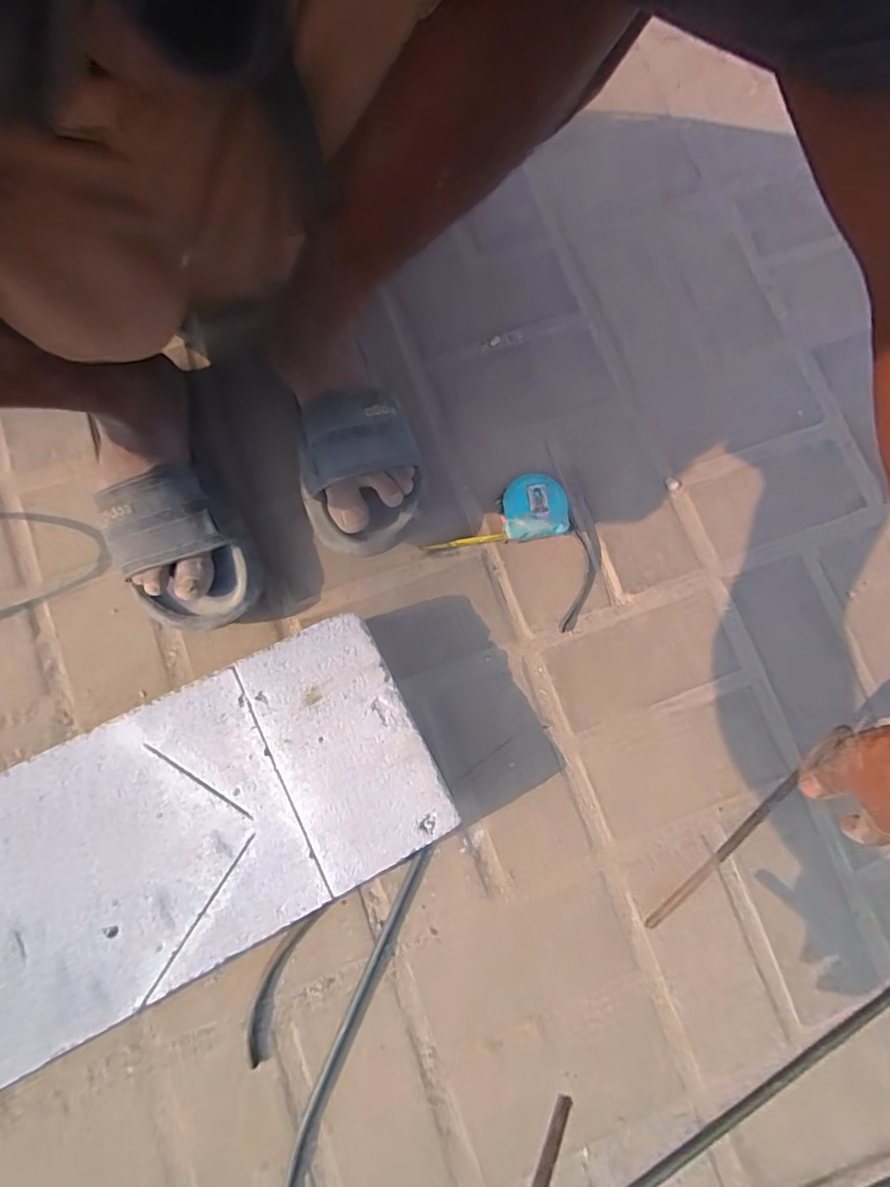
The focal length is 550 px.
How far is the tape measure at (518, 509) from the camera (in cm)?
55.7
